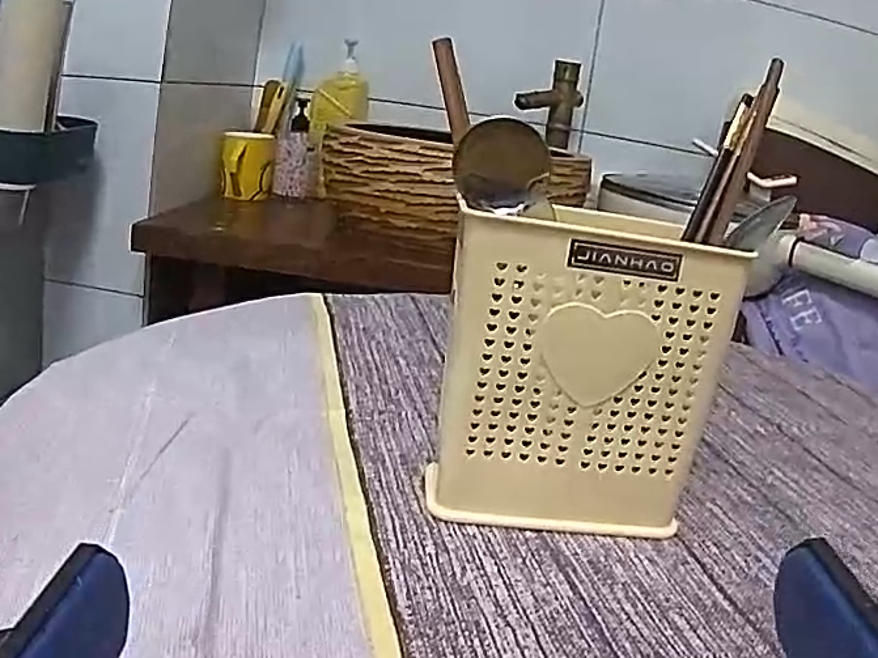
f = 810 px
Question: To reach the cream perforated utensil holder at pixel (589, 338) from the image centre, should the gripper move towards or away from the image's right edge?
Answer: Towards.

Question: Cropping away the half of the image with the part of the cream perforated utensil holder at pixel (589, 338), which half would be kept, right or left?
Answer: Left.

